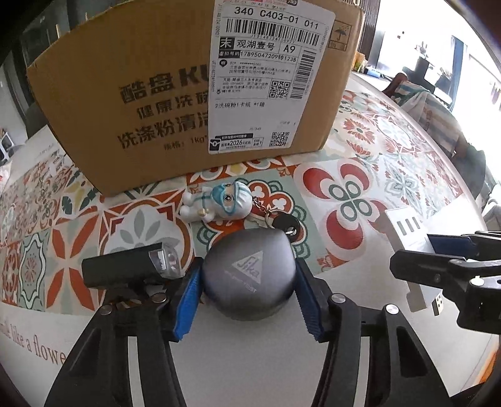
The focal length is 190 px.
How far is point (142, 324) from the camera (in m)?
0.057
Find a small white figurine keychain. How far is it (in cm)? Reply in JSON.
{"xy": [219, 203], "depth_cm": 12.6}
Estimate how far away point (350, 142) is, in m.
0.202
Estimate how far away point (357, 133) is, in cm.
21.5
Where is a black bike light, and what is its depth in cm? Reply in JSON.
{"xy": [131, 269], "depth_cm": 9.6}
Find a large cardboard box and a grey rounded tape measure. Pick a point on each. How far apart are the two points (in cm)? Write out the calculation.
Large cardboard box: pixel (156, 109), depth ≈ 10.1 cm
Grey rounded tape measure: pixel (249, 282), depth ≈ 9.4 cm
Offset in the image plane ≈ 11.8 cm
Depth offset = 10.1 - 9.4 = 0.7 cm
Total distance = √(offset in the image plane² + depth offset²) = √(11.8² + 0.7²) = 11.8 cm
